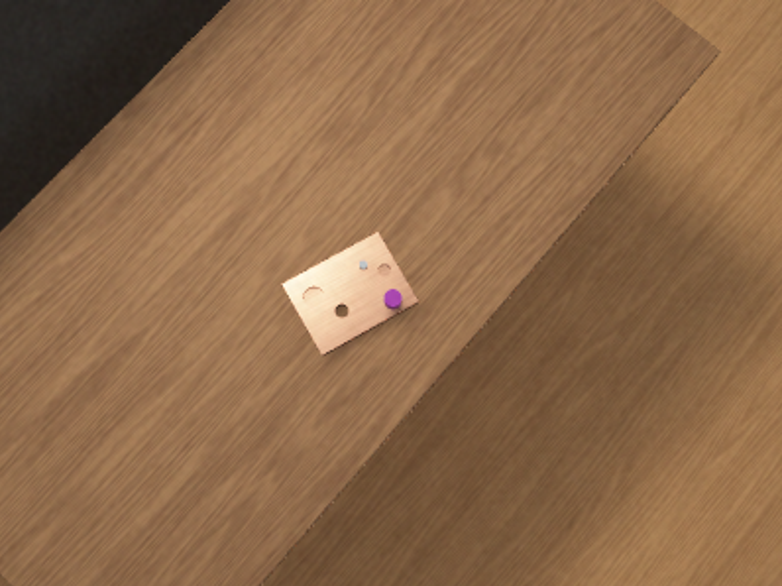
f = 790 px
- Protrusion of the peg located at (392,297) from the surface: 2 cm
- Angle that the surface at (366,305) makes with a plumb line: 90 deg
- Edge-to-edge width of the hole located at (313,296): 3 cm
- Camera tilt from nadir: 13 deg
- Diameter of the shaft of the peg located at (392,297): 2 cm
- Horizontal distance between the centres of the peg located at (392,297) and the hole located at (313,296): 10 cm
